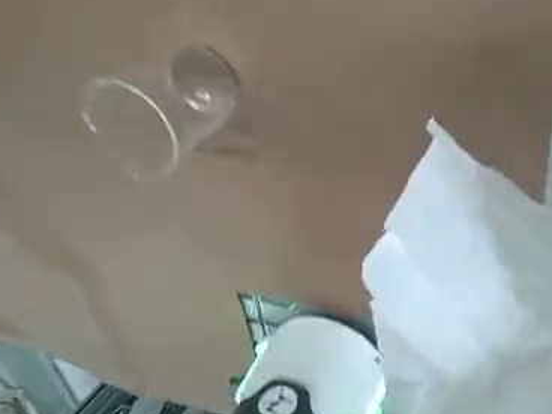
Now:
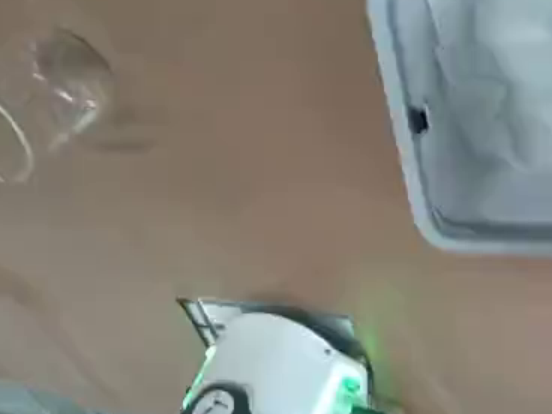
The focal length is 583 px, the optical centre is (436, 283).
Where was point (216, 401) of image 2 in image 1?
[281, 396]
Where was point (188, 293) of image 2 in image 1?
[248, 290]
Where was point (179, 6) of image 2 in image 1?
[325, 44]
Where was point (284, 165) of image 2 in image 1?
[383, 192]
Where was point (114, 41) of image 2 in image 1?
[252, 61]
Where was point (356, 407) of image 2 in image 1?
hidden
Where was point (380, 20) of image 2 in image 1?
out of view
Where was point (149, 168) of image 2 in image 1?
[248, 174]
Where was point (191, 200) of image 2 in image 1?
[281, 207]
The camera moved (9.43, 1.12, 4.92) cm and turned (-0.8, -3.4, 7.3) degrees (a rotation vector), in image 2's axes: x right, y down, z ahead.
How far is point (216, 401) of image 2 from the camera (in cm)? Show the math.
In image 1: (281, 396)
Lens distortion: small
Corrected for the turn = (281, 396) rotated by (0.8, 3.4, -7.3) degrees = (333, 402)
Disparity in x = 333 - 216 = 117 px
Pixels from centre = 333 - 436 = -103 px
Depth = (focal length * move right - pixels from centre * move ahead) / disparity = (583 * 9.43 - (-103) * 4.92) / 117 = (5497.69 - (-506.76)) / 117 = 6004.45 / 117 = 51.3 cm
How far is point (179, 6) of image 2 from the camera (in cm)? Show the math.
In image 1: (325, 44)
Lens distortion: small
Corrected for the turn = (325, 44) rotated by (0.8, 3.4, -7.3) degrees = (330, 51)
Disparity in x = 330 - 179 = 151 px
Pixels from centre = 330 - 436 = -106 px
Depth = (focal length * move right - pixels from centre * move ahead) / disparity = (583 * 9.43 - (-106) * 4.92) / 151 = (5497.69 - (-521.52)) / 151 = 6019.21 / 151 = 39.9 cm
